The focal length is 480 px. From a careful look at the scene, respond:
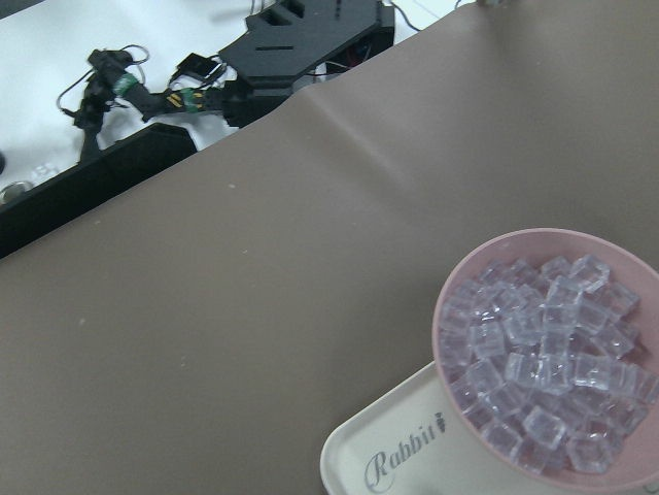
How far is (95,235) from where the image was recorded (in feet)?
1.813

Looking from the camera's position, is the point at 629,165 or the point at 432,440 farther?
the point at 629,165

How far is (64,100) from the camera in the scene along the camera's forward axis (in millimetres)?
839

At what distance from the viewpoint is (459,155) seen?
0.578 m

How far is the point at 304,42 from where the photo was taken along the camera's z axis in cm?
68.9

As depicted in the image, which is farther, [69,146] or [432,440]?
[69,146]

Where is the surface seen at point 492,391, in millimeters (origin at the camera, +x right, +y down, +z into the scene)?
(127, 110, 374)

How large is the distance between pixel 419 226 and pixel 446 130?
5.85 inches

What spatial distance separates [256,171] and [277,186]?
0.035 meters

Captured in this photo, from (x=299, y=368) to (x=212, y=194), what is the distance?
0.240 meters

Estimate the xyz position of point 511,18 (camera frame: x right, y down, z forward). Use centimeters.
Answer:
(26.6, -34.1, 70.1)

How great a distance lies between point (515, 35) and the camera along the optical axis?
0.681 metres

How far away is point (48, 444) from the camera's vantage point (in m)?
0.437

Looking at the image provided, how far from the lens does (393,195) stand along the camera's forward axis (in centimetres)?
55.4

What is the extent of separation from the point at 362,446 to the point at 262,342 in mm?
136

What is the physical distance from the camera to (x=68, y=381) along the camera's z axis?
467mm

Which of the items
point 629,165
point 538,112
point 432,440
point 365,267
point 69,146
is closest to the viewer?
point 432,440

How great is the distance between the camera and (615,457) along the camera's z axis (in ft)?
1.172

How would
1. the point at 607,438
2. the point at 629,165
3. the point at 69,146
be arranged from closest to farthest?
the point at 607,438, the point at 629,165, the point at 69,146

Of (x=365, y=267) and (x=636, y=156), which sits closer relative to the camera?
(x=365, y=267)

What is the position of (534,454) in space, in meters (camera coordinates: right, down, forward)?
(0.154, 0.153, 0.359)

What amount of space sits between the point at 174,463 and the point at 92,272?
0.231 metres

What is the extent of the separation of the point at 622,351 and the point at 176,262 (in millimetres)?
433
